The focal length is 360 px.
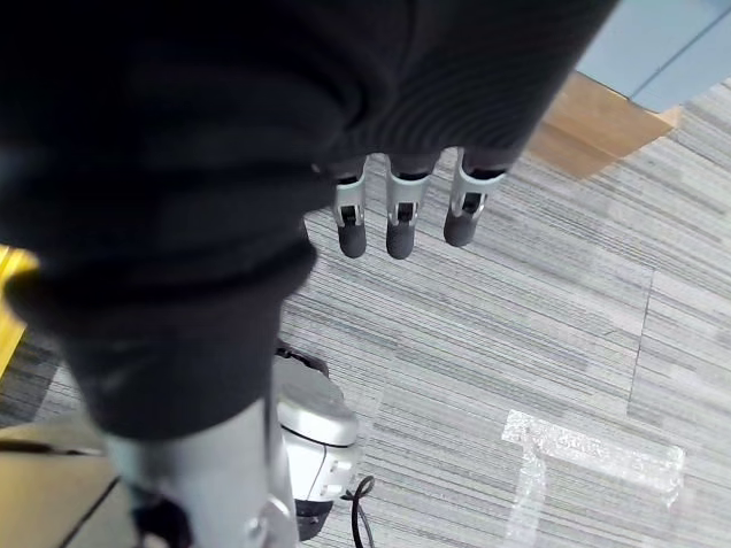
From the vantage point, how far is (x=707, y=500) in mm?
724

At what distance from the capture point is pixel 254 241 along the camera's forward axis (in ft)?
0.230

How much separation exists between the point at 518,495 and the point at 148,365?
0.744 m

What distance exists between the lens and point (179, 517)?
9.1cm

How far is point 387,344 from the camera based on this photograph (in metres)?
0.627

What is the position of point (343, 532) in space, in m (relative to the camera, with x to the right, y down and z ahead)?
(-0.034, 0.392, 0.530)

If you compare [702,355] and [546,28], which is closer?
[546,28]

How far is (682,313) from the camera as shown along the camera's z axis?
0.794 m

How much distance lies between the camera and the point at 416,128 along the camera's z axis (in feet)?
0.286

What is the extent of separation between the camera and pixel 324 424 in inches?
11.21

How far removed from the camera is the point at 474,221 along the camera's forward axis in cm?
17.8

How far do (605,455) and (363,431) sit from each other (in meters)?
0.471

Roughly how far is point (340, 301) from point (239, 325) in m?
0.543

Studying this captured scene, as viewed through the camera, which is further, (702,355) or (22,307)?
(702,355)

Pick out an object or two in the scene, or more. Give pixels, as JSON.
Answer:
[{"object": "grey carpet floor", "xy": [514, 342]}]

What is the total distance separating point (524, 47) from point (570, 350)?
76.7cm

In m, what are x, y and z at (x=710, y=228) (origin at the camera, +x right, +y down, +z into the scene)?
(0.781, -0.103, 0.856)
